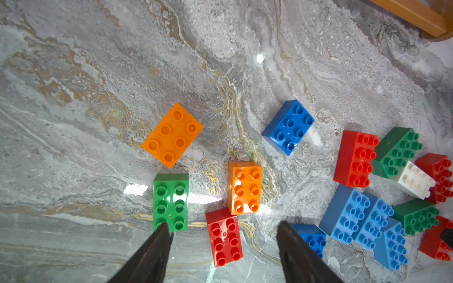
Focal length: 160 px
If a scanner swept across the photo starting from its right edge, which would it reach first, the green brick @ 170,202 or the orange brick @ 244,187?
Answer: The orange brick.
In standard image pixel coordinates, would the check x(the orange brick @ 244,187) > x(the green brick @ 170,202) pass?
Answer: Yes.
